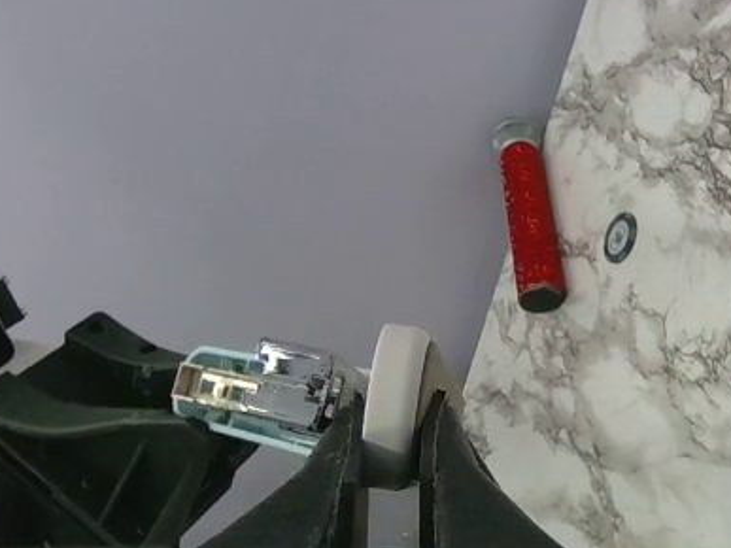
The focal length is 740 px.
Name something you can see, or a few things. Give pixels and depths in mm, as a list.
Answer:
- chrome magazine [265, 388]: 211 mm

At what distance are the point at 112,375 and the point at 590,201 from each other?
0.427 m

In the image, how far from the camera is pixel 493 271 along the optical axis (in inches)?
31.69

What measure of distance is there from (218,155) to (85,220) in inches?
5.52

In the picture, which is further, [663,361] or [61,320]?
[61,320]

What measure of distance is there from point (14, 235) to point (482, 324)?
0.479m

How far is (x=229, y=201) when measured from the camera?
29.65 inches

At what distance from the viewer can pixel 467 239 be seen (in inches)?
31.24

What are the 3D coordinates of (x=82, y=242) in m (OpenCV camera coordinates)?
(-0.272, -0.029, 0.744)

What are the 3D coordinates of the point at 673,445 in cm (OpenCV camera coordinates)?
(19.1, 10.6, 43.9)

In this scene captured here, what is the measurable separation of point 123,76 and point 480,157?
35.2 centimetres

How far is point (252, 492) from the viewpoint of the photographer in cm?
83.1

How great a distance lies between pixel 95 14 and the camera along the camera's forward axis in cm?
70.0

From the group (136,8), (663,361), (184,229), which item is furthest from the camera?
(184,229)

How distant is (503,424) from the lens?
26.78 inches

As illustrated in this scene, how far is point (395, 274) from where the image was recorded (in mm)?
793

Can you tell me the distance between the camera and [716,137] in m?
0.471

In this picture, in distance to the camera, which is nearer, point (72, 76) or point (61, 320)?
point (72, 76)
